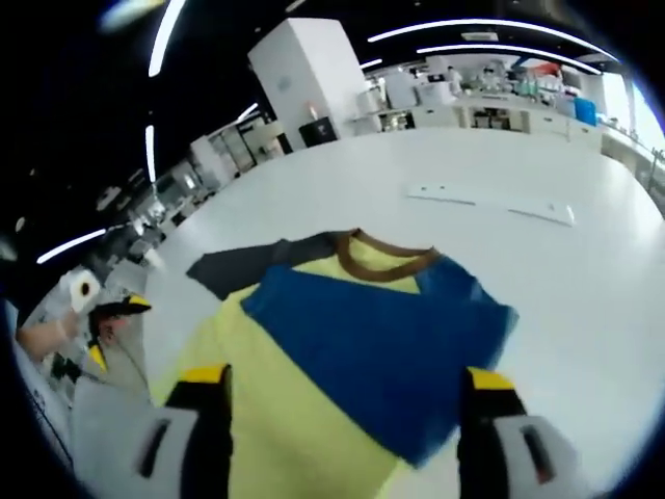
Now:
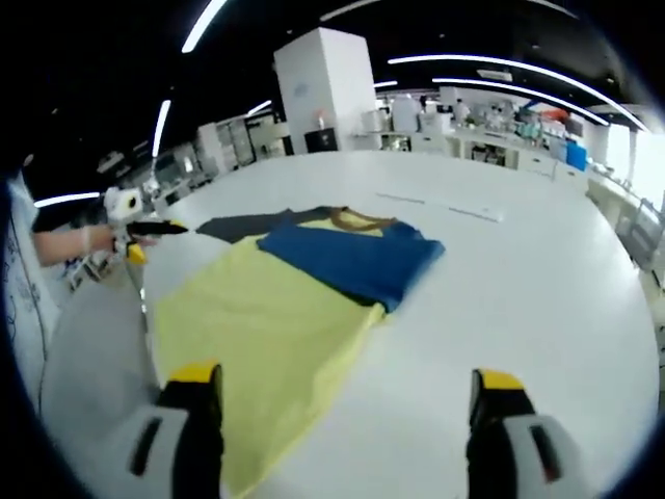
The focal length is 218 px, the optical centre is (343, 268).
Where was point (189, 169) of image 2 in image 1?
[191, 186]
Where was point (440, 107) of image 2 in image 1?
[431, 77]
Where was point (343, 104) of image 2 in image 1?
[332, 90]
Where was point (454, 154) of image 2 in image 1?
[460, 123]
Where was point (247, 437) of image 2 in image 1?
out of view
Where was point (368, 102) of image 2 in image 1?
[357, 84]
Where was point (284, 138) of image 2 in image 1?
[279, 137]
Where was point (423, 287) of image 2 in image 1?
hidden
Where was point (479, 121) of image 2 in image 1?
[473, 85]
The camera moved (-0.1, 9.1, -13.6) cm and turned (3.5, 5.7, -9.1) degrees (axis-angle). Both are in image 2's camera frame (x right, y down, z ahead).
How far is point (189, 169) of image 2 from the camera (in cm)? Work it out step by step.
Match in image 1: (191, 186)
Lens distortion: too large to triangulate
Depth by eye ≈ 427.3 cm
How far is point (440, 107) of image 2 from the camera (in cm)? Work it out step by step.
Match in image 1: (431, 77)
Lens distortion: too large to triangulate
Depth by eye ≈ 481.9 cm
